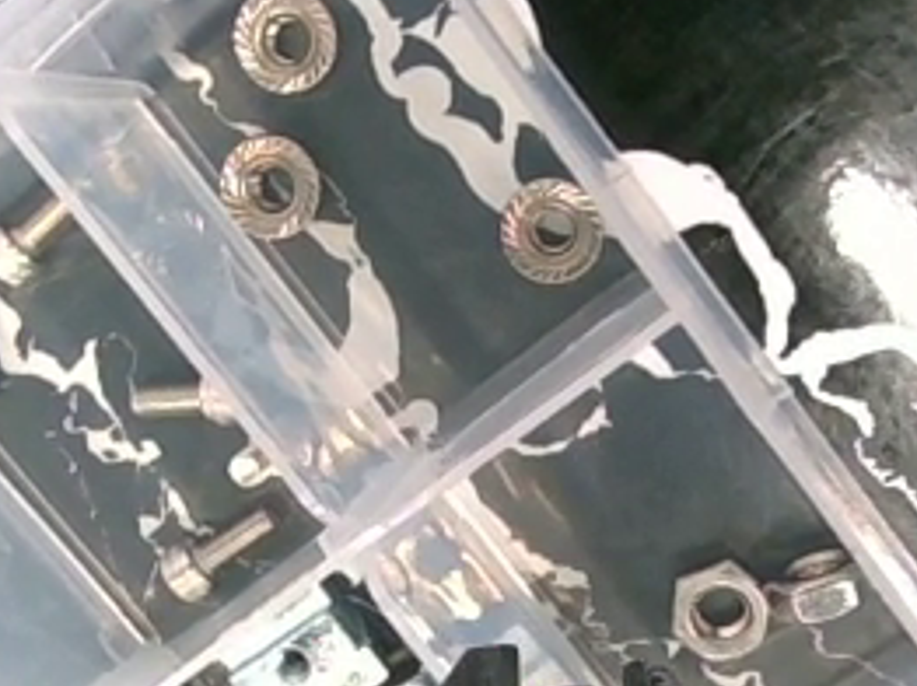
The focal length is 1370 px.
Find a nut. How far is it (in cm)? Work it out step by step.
Pixel: (719, 610)
Edges: (673, 610), (768, 610)
Span in pixels = 768 − 673 = 95 px
Real span ≈ 1.3 cm
Depth = focal length × real span / span in pixels = 1370 × 1.3 / 95 = 18.7 cm
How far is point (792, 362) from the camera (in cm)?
18.5
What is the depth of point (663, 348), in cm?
18.5
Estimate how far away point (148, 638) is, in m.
0.201
